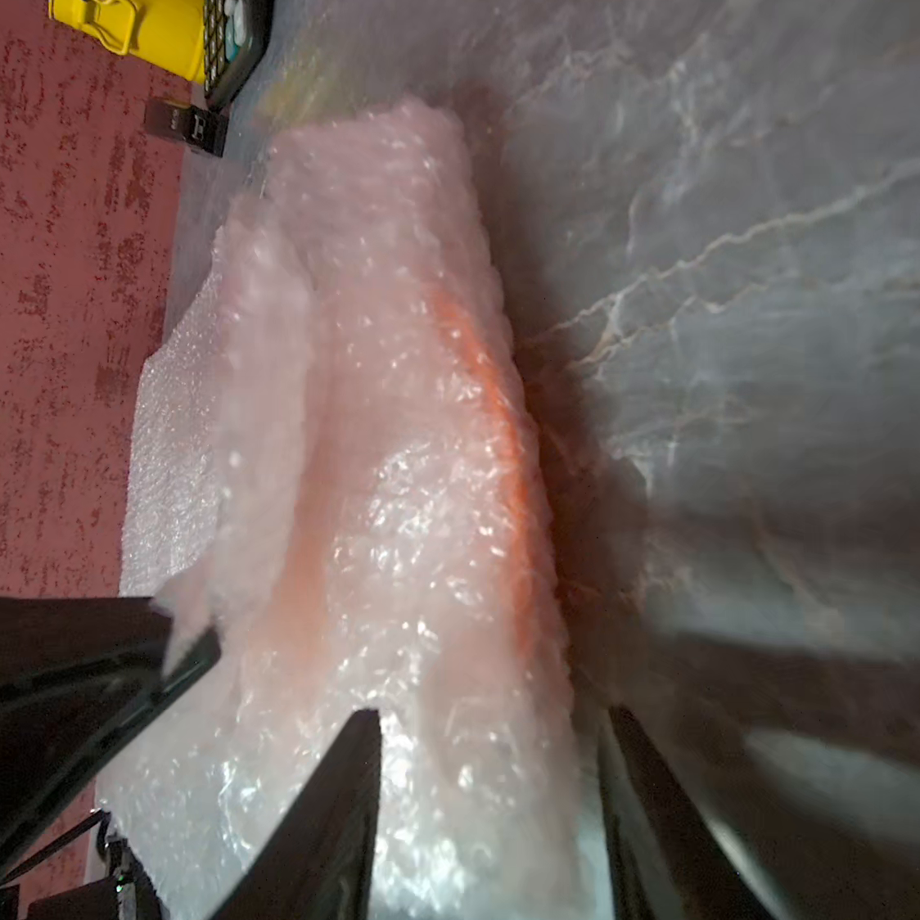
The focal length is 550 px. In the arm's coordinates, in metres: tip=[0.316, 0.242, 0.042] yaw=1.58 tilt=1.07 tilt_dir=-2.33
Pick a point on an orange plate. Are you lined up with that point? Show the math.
Orange plate: pixel (502, 425)
Spot straight below the gripper: (517, 735)
Gap right in the picture ≈ -0.006 m
Gap up in the picture ≈ 0.055 m
Picture right, in the arm's axes = (cos(yaw), sin(yaw)) = (cos(1.58), sin(1.58)) = (-0.009, 1.000)
Picture up, in the arm's axes = (-sin(yaw), cos(yaw)) = (-1.000, -0.009)
Move = gap right × picture right + gap up × picture up = -0.006 × (-0.009, 1.000) + 0.055 × (-1.000, -0.009) = (-0.055, -0.006) m
New position = tip + move = (0.316, 0.242) + (-0.055, -0.006) = (0.261, 0.236) m
Length of the move = √((-0.055)² + (-0.006)²) = 0.055 m
Lined up (within 0.02 m)? 0.055 ≥ 0.02, so no
